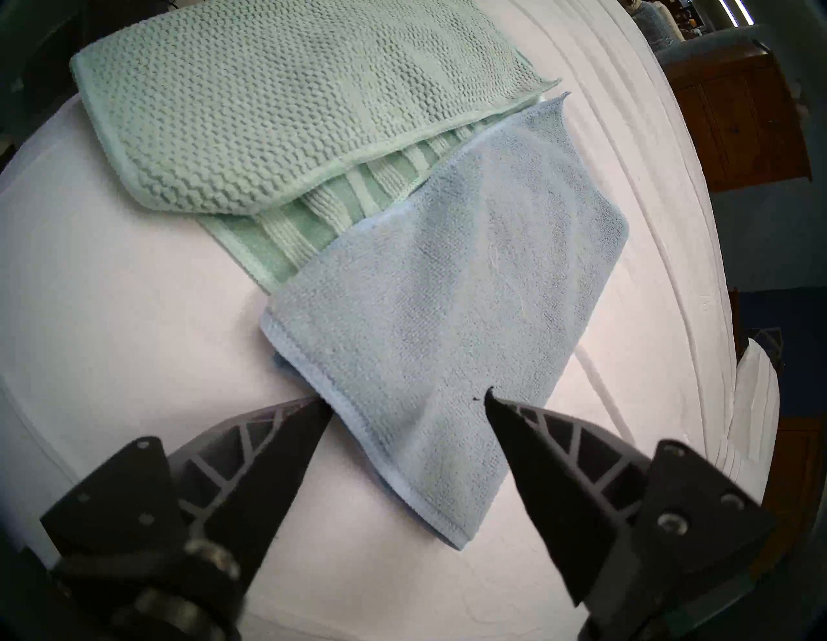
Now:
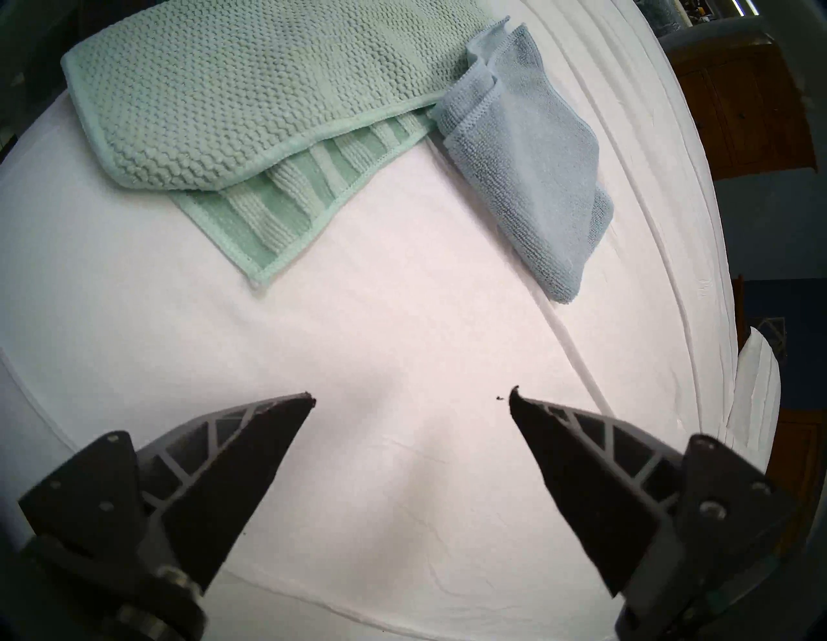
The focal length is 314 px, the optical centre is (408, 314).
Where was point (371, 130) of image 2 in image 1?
[403, 153]
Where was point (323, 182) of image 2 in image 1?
[358, 208]
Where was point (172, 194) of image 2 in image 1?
[200, 217]
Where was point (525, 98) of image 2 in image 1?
[545, 121]
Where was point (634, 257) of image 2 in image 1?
[644, 275]
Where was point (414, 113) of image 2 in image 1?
[444, 135]
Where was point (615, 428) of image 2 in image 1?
on the gripper
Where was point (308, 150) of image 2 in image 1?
[344, 175]
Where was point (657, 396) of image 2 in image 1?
[667, 412]
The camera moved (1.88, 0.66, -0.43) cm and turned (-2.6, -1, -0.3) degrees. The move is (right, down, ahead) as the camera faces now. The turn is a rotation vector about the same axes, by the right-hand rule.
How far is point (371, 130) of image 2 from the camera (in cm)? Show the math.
Same point in image 1: (403, 153)
Lens distortion: small
With the camera's turn undone = (403, 153) rotated by (2.6, 1, 0.3) degrees = (409, 135)
Shift in x = 409 - 371 = 38 px
Pixels from centre = 409 - 408 = 1 px
Depth = (focal length · move right - pixels from centre · move ahead) / shift = (314 · 1.88 - 1 · (-0.43)) / 38 = (590.32 - (-0.43)) / 38 = 590.75 / 38 = 15.5 cm
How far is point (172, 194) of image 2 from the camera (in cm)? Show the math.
Same point in image 1: (200, 217)
Lens distortion: too large to triangulate
Depth ≈ 10.8 cm
